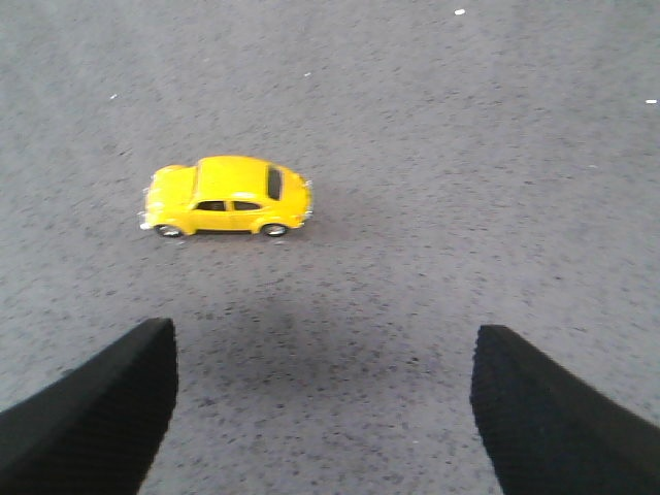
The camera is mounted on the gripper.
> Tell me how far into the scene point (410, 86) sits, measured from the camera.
Roughly 404 mm.
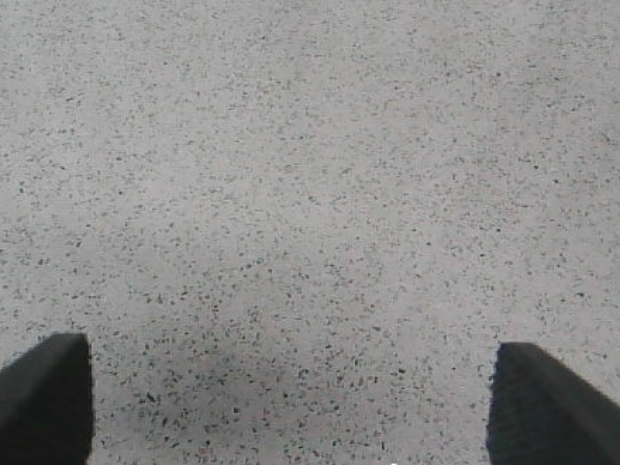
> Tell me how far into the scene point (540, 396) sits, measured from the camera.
Roughly 104 mm.
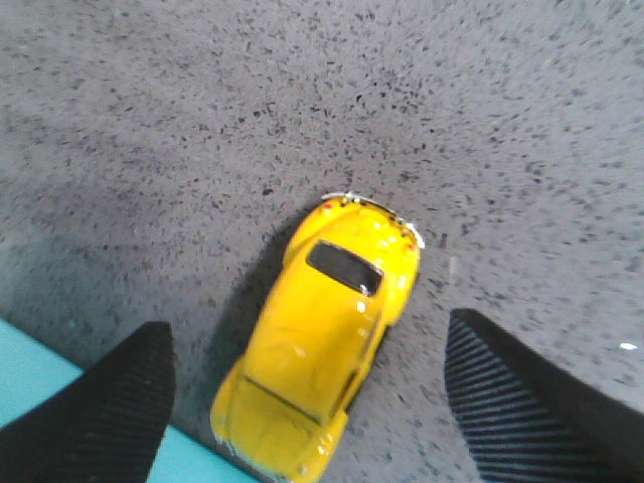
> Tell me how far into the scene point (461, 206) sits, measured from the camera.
Roughly 186 mm.
